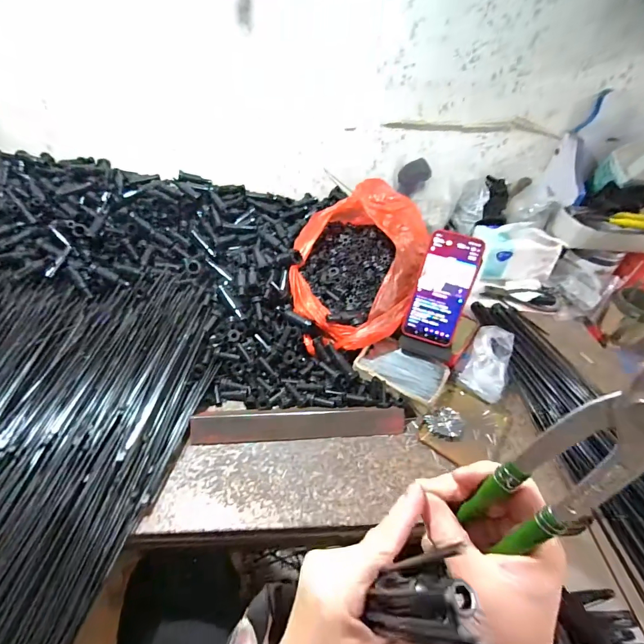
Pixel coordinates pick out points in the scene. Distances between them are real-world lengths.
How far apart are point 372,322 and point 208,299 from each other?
26.7cm

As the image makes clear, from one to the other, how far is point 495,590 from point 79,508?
413 millimetres

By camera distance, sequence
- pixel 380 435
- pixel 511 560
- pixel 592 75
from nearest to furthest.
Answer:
pixel 511 560 < pixel 380 435 < pixel 592 75

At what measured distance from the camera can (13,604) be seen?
343 mm

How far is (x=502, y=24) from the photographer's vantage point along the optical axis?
63.2 centimetres

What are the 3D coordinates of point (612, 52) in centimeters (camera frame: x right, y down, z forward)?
(55.1, -51.3, 67.9)

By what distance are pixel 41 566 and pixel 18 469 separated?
119 mm

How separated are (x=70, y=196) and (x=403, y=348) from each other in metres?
0.67

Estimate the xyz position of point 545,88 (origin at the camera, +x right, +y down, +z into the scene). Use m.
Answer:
(0.449, -0.471, 0.720)

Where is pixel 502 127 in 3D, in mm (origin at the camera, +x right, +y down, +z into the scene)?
(383, -411, 758)

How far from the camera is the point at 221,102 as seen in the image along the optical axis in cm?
70.0

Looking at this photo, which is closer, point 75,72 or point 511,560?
point 511,560

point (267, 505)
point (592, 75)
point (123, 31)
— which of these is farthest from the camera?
point (592, 75)

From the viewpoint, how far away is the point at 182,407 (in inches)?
19.37

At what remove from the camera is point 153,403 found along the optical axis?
0.47m

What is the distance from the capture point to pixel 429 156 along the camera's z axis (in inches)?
30.90

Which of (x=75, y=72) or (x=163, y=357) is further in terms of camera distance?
(x=75, y=72)

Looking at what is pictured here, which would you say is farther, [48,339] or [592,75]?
[592,75]

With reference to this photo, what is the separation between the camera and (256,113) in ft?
2.37

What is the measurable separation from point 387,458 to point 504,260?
1.524 ft

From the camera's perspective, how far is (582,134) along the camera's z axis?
2.630 ft

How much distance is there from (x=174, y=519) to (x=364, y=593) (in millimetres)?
303

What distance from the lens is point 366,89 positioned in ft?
2.27
